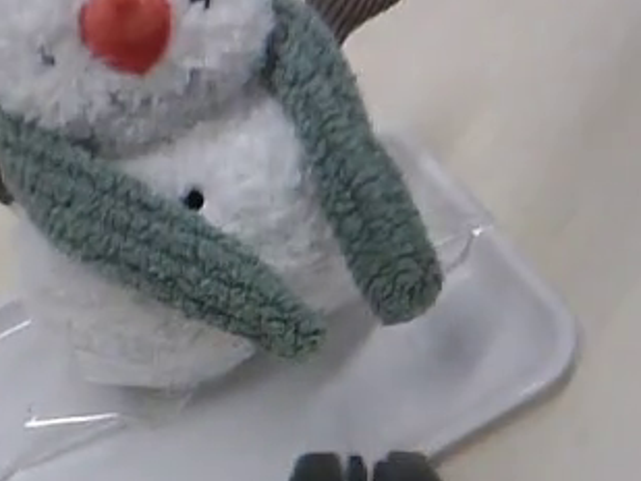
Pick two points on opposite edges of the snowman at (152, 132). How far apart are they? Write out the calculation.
Physical span ~ 13.1 cm
Edge pixels: (7, 183), (346, 66)
Apparent span = sqrt((346 - 7)**2 + (183 - 66)**2) = 359 px
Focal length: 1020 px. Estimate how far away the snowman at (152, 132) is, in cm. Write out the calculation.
Depth = focal length * physical span / apparent span = 1020 * 13.1 / 359 = 37.2 cm
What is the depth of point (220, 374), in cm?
44.1
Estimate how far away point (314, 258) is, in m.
0.385
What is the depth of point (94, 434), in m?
0.435
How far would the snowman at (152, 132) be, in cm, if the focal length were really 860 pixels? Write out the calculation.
Depth = focal length * physical span / apparent span = 860 * 13.1 / 359 = 31.4 cm
